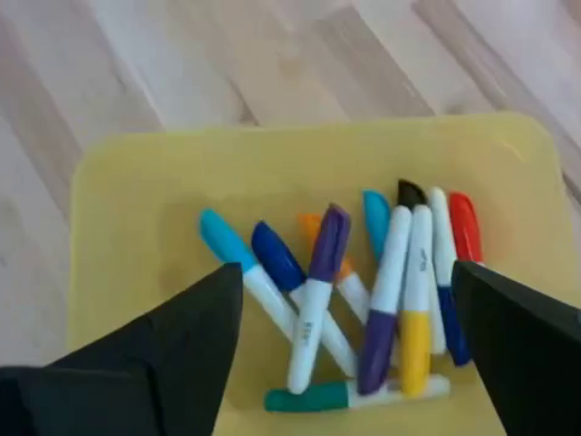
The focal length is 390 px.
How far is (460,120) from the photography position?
220 millimetres

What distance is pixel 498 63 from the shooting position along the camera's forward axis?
226 millimetres

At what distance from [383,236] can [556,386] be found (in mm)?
131

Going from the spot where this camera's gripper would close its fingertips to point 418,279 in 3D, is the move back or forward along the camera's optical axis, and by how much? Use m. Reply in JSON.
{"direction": "forward", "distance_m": 0.072}

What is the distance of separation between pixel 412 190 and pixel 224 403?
0.141 m

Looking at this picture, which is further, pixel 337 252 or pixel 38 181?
pixel 38 181

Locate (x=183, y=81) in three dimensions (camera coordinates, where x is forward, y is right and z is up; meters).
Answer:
(0.231, -0.061, 0.078)

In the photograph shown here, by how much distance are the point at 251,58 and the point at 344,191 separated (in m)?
0.096

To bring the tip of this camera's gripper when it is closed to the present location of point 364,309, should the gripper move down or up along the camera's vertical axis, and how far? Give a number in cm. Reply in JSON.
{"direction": "down", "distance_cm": 2.6}

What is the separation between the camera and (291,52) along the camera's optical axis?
0.232 m

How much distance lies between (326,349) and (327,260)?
49mm

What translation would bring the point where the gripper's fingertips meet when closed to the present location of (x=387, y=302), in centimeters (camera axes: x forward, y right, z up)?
(6.9, 2.6, -2.0)

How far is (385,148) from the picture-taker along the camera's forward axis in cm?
21.9

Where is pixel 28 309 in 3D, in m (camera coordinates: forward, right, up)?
(0.210, -0.133, -0.047)

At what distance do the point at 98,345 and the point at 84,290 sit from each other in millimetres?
166

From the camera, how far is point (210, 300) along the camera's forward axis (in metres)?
0.081

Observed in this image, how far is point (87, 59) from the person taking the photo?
0.235 m

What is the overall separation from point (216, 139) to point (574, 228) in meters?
0.205

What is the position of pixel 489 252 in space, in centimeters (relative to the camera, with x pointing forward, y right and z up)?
(20.6, 10.8, -1.9)

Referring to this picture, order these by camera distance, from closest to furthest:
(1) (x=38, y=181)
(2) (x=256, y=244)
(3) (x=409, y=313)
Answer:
(3) (x=409, y=313)
(2) (x=256, y=244)
(1) (x=38, y=181)

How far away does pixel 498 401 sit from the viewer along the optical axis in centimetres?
8.4

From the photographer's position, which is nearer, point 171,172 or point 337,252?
point 337,252

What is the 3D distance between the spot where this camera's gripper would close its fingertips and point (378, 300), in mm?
77

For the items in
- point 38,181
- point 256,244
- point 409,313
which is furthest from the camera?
point 38,181

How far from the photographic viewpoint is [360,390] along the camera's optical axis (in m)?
0.179

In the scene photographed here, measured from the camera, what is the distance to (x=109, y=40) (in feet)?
0.777
